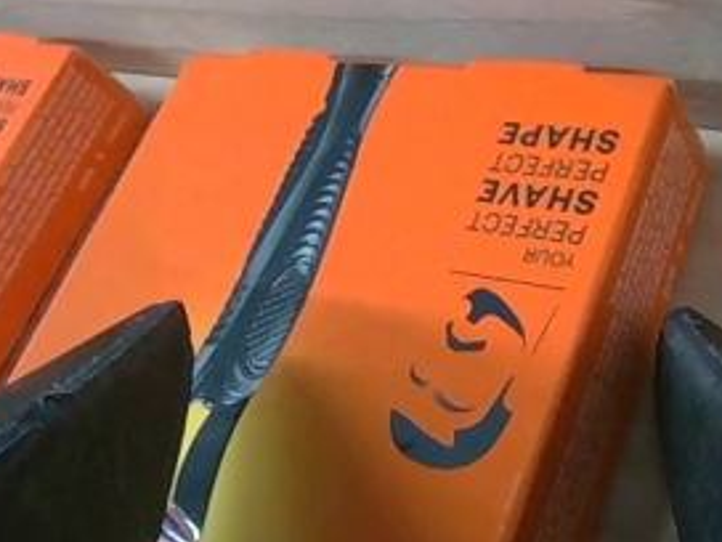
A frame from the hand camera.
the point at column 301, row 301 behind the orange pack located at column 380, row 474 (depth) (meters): 0.022
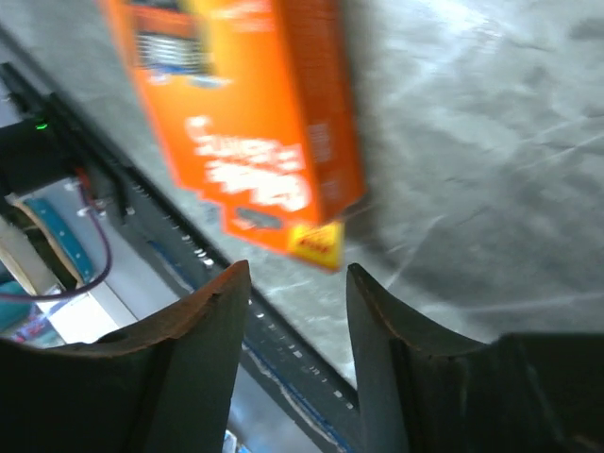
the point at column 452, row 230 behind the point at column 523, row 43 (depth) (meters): 0.039
